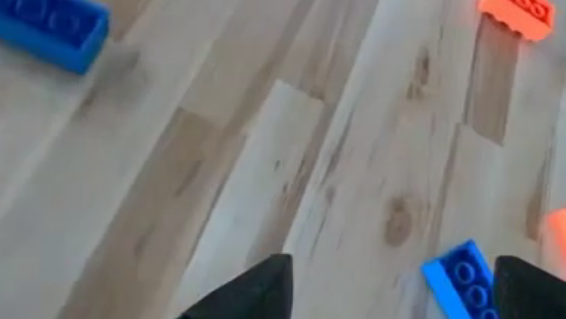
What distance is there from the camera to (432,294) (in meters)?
0.293

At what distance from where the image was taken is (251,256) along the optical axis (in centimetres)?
27.3

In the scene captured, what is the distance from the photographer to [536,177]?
355mm

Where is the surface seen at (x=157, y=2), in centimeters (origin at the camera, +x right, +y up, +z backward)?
(-7.4, 9.5, -32.1)

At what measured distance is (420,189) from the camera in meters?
0.321

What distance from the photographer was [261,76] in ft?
1.053

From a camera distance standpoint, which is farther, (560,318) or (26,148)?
(26,148)

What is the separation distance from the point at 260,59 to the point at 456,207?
16.4 cm

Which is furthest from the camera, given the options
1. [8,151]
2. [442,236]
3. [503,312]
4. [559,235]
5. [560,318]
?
[559,235]

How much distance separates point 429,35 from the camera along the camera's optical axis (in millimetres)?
379

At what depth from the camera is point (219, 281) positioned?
26.4cm

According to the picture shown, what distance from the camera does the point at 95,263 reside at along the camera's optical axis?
0.826ft

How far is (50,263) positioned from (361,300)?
0.162 meters

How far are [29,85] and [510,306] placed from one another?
0.872 ft

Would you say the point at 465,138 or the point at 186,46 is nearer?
the point at 186,46

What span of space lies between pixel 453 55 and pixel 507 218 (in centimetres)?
13.6

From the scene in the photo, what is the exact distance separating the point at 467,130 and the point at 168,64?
21.2cm

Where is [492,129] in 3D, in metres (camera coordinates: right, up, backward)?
(0.162, 0.024, -0.360)

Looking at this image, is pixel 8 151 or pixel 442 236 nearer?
pixel 8 151

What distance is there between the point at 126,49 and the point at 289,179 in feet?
0.391

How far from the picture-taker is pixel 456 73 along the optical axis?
14.66 inches

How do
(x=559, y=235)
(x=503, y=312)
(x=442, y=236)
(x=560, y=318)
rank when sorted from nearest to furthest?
1. (x=560, y=318)
2. (x=503, y=312)
3. (x=442, y=236)
4. (x=559, y=235)

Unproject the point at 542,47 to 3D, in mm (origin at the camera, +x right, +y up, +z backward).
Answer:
(233, 101, -416)
